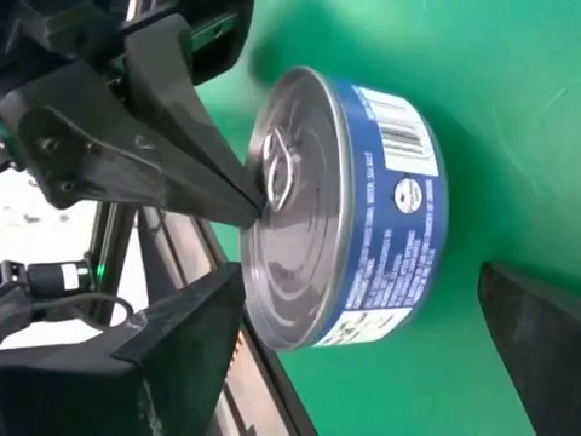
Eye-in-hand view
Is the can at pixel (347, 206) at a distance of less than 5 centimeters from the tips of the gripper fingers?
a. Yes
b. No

a.

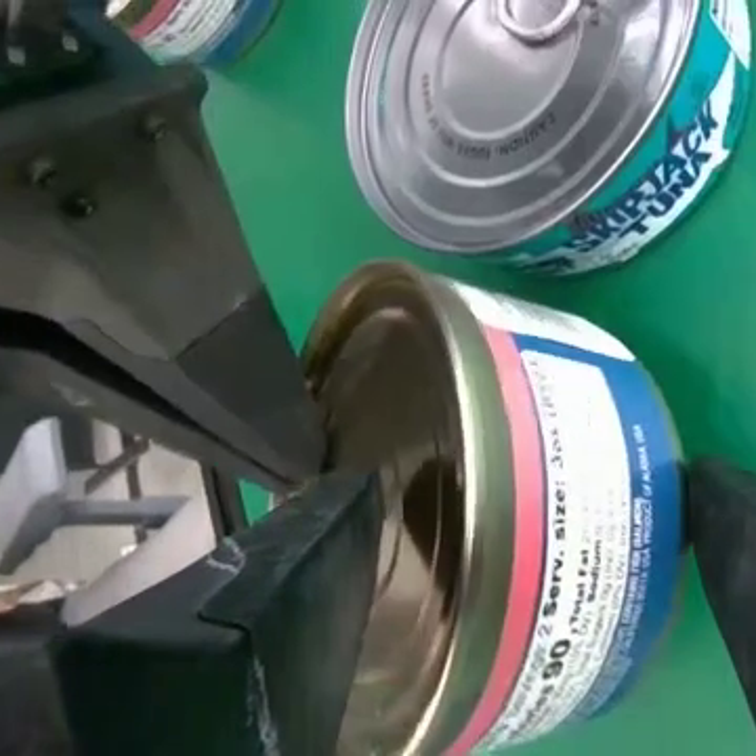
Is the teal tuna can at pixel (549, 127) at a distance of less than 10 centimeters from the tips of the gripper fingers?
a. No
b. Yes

b.

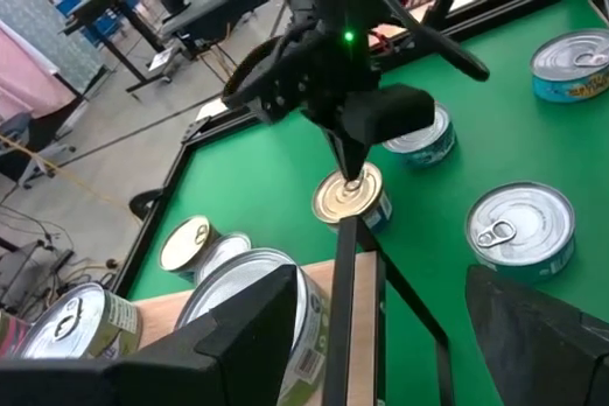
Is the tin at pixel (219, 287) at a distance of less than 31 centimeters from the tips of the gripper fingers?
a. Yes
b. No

a.

